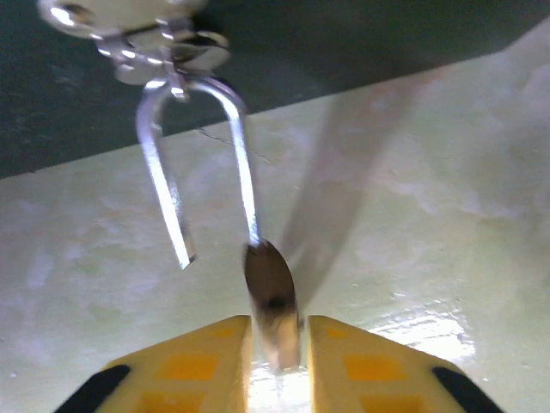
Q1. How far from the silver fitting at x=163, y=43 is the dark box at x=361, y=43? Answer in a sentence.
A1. My estimate is 55 millimetres.

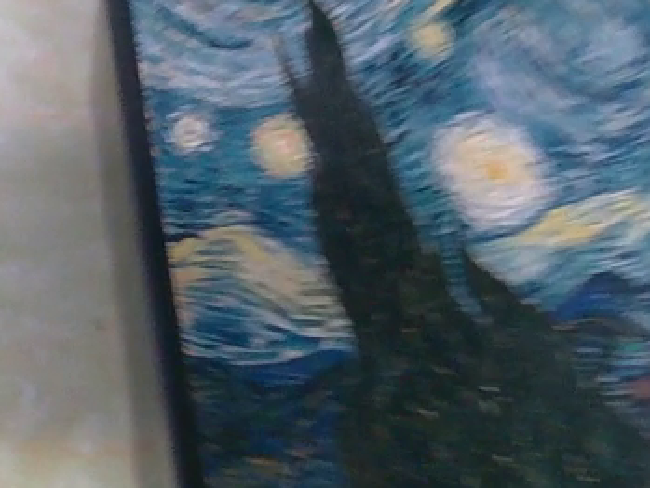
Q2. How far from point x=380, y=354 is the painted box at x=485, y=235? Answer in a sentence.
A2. My estimate is 41 millimetres.

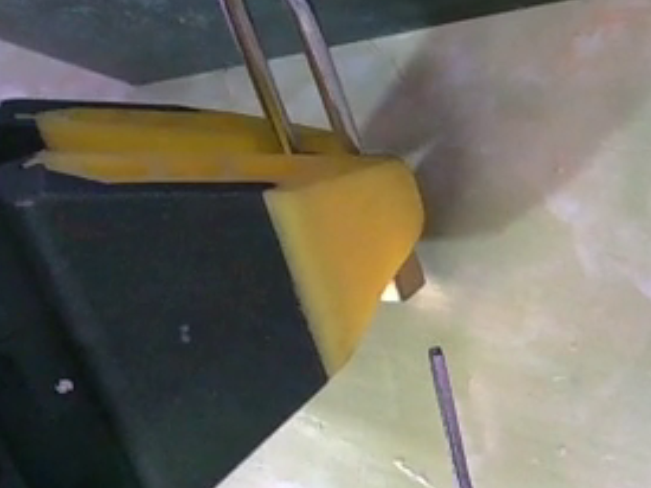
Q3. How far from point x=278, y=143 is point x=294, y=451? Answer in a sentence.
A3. My estimate is 71 millimetres.

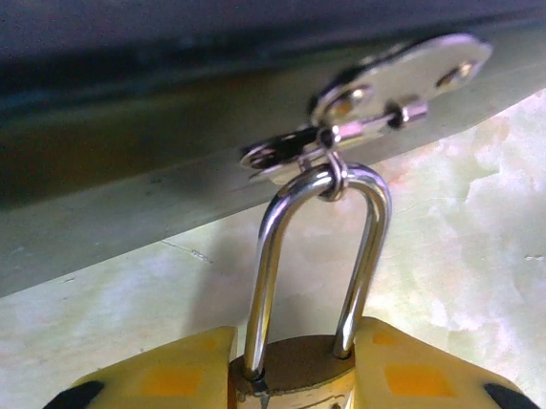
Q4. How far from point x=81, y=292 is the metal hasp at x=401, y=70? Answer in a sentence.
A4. My estimate is 90 millimetres.

